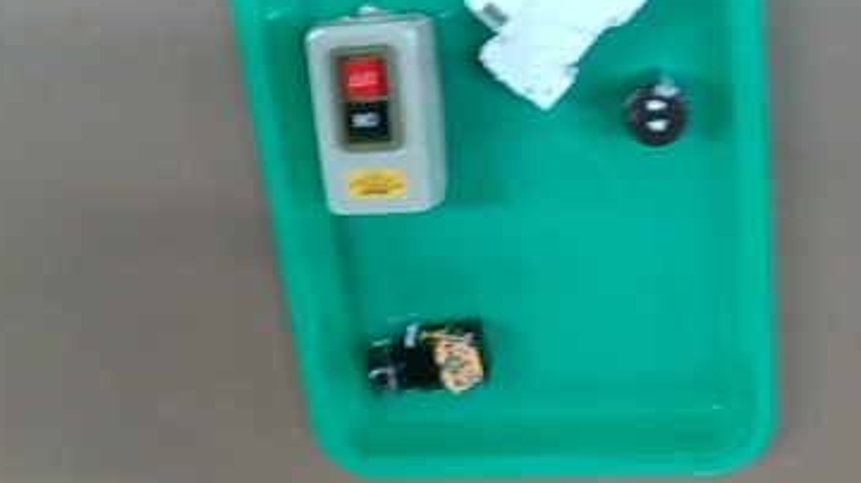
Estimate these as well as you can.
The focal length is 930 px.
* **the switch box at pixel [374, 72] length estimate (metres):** 0.100
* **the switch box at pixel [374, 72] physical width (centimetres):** 6.5
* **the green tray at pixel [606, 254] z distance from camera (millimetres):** 510
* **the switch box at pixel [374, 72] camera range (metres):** 0.452
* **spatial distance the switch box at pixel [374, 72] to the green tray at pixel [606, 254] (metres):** 0.163
